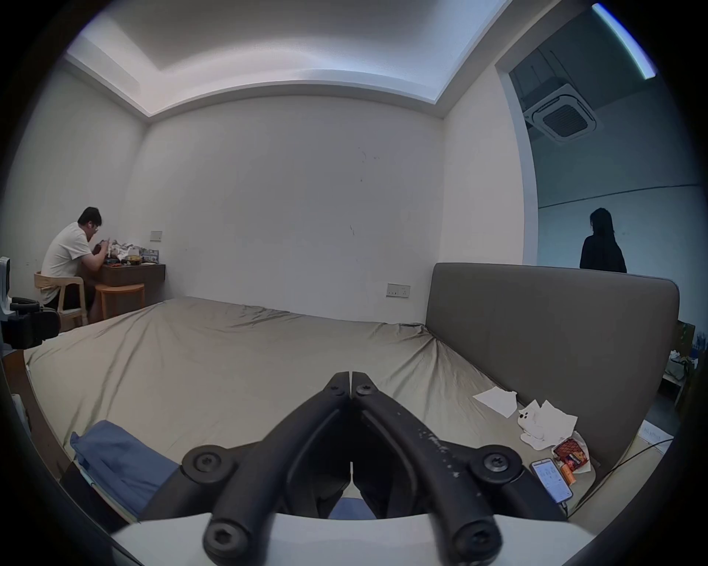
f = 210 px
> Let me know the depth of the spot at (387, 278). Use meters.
From the lens, the spot at (387, 278) is about 1.510 meters away.
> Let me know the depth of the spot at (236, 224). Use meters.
From the lens, the spot at (236, 224) is about 1.382 meters away.
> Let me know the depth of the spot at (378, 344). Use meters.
From the lens, the spot at (378, 344) is about 1.093 meters away.
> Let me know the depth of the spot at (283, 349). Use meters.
From the lens, the spot at (283, 349) is about 0.870 meters away.
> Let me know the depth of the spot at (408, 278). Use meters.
From the lens, the spot at (408, 278) is about 1.522 meters away.
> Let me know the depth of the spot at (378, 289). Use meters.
From the lens, the spot at (378, 289) is about 1.513 meters away.
